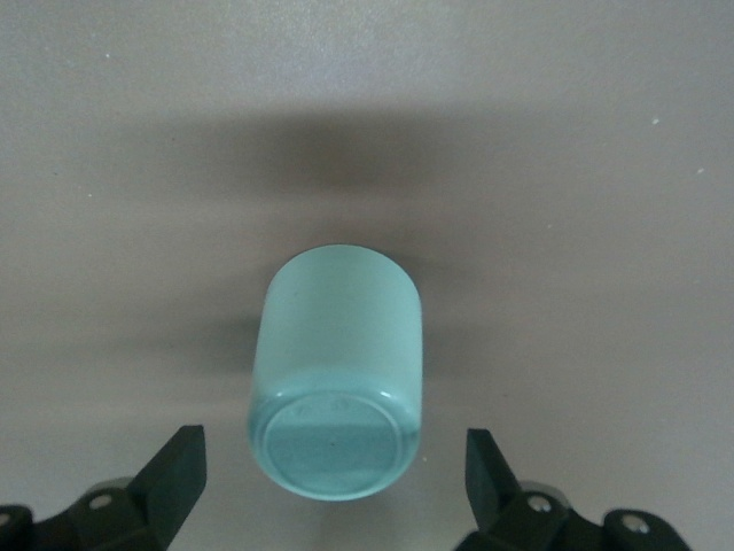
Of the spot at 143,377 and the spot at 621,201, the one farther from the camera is the spot at 143,377.
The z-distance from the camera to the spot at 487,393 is 24 centimetres.
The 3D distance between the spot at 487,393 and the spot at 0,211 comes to 24 centimetres.
